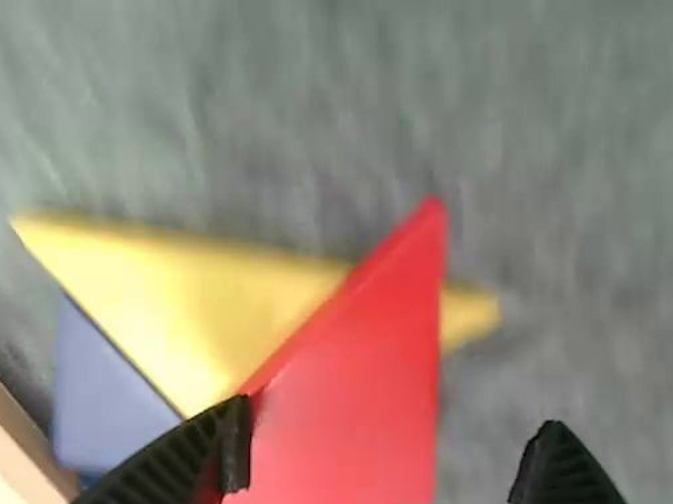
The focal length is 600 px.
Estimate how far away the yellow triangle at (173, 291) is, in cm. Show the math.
Real span ≈ 3.6 cm
Endpoints: (157, 387), (184, 234)
Apparent span = √((184 − 157)² + (387 − 234)²) = 155 px
Depth = focal length × real span ÷ apparent span = 600 × 3.6 ÷ 155 = 13.9 cm
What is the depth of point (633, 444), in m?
0.14
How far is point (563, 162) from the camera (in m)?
0.12
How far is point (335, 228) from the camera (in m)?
0.12
